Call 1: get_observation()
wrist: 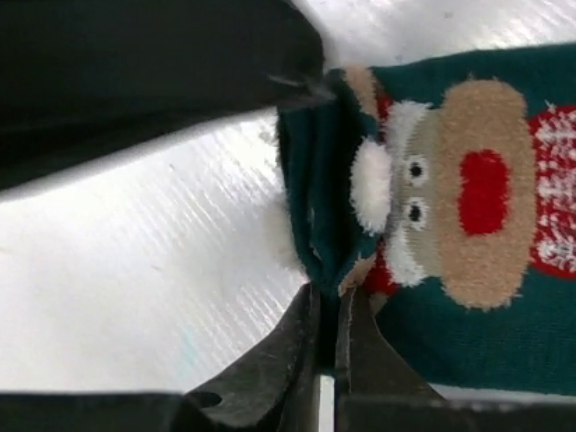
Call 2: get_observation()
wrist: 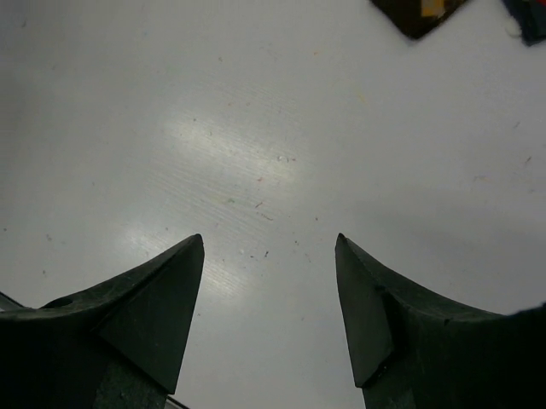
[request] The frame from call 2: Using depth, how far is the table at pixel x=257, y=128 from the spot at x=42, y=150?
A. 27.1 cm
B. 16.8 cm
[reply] A. 27.1 cm
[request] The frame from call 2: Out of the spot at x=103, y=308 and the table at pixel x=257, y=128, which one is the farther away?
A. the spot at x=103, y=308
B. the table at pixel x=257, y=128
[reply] B. the table at pixel x=257, y=128
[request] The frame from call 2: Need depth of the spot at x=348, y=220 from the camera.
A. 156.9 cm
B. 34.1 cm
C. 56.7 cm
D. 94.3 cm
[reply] B. 34.1 cm
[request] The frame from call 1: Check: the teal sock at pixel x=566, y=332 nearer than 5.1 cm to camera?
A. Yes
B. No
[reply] B. No
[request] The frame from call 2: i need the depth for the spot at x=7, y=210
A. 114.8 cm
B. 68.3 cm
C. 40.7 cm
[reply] C. 40.7 cm
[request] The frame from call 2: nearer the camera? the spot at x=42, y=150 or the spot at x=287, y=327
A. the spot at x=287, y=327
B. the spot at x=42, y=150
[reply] A. the spot at x=287, y=327
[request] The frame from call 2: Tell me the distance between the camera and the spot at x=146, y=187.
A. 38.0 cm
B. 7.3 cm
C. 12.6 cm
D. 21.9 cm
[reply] A. 38.0 cm
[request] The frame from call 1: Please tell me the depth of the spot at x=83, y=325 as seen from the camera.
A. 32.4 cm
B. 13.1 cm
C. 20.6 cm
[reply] C. 20.6 cm
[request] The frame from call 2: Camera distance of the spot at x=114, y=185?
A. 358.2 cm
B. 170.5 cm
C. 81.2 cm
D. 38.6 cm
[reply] D. 38.6 cm
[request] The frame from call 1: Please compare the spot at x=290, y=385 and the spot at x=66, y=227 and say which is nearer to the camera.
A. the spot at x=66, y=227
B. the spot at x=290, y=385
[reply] B. the spot at x=290, y=385
